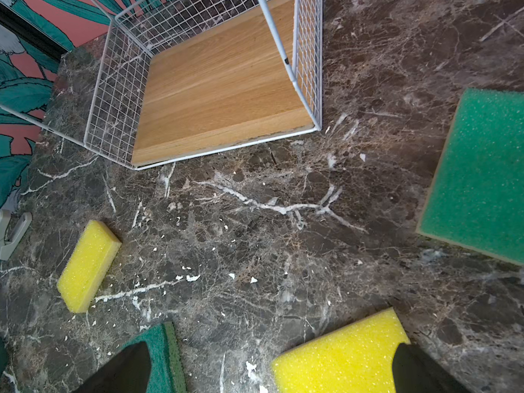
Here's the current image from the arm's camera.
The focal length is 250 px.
**Which direction, right or left, in the camera's frame, would you tell someone to slide the gripper so it sits level with the yellow sponge at [97, 246] side to side?**
left

**If I drag the green sponge at [499, 166] straight away from the yellow sponge at [97, 246], which way does it move in the image, left or right?**
right

**To approach the green sponge at [499, 166] from its side facing away from the gripper, should you come in from the right or left, in the camera's view?**
right

